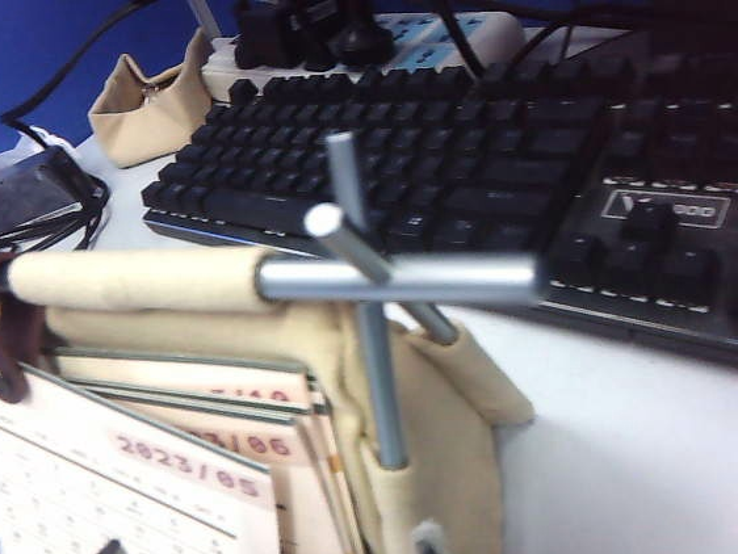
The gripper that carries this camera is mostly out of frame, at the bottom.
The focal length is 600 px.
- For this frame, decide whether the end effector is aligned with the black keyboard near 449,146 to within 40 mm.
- No.
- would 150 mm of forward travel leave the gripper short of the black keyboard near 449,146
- Yes.
